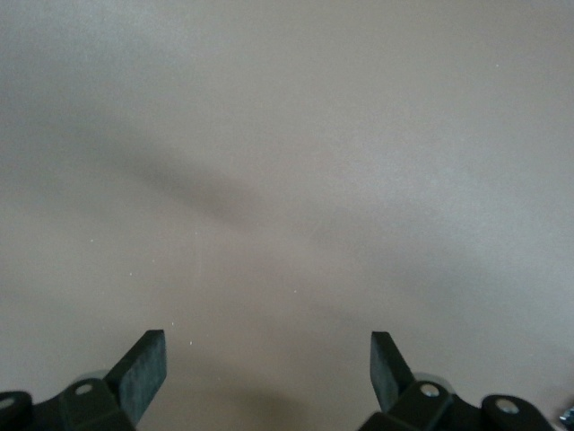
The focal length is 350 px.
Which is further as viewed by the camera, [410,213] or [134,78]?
[410,213]

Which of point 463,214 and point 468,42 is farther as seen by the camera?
point 463,214

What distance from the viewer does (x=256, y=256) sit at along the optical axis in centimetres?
30.5

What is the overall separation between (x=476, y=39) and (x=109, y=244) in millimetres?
342

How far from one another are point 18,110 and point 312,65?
8.96 inches

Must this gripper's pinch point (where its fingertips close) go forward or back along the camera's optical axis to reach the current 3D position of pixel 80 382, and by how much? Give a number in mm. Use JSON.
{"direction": "back", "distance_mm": 60}

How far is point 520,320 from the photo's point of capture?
0.34 meters

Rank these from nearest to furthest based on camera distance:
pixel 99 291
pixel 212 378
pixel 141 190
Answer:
pixel 141 190 → pixel 99 291 → pixel 212 378

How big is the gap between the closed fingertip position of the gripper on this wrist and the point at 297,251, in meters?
0.15

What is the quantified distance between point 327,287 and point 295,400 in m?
0.13

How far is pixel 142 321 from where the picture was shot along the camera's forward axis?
1.031ft

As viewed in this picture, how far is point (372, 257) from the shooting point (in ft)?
1.02

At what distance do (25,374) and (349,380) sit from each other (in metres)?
0.31

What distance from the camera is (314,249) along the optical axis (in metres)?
0.31

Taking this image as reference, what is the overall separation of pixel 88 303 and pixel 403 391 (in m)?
0.29

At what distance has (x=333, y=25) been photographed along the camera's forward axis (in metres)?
0.26

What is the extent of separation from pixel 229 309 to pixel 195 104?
179 millimetres

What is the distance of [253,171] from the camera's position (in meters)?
0.29

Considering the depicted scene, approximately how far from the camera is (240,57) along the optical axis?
26.3cm

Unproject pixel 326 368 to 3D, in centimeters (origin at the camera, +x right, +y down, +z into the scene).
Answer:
(3.6, 14.7, 34.0)

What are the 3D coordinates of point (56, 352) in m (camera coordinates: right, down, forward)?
(-0.214, 0.122, 0.317)

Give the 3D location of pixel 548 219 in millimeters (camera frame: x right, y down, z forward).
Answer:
(236, 0, 314)

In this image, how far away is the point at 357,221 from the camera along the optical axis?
303 mm

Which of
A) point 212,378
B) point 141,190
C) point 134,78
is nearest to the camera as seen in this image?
point 134,78

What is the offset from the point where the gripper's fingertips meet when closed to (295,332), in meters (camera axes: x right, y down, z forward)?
(0.016, 0.045, 0.163)

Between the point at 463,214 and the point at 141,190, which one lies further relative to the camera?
the point at 463,214

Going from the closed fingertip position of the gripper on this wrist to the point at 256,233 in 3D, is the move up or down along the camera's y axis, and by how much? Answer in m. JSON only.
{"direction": "up", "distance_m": 0.051}
